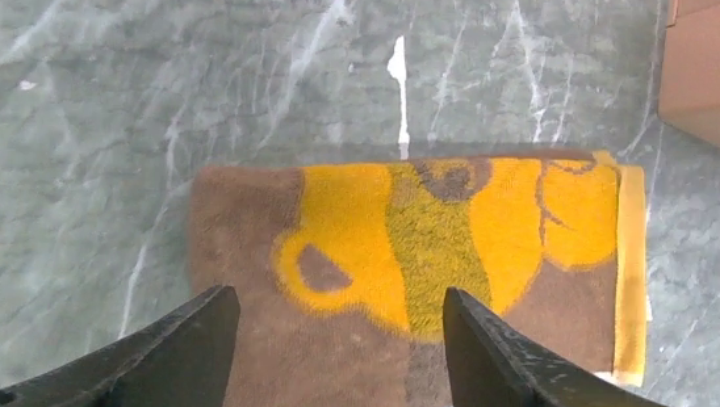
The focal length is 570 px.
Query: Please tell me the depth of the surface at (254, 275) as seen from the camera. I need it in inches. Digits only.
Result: 8.2
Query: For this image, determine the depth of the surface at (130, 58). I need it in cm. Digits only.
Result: 21.0
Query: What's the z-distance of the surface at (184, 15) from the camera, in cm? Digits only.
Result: 22.1
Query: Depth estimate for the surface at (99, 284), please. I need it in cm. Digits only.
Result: 20.1
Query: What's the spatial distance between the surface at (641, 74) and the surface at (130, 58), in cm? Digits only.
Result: 31.6
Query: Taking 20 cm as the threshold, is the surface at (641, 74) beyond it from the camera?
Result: yep
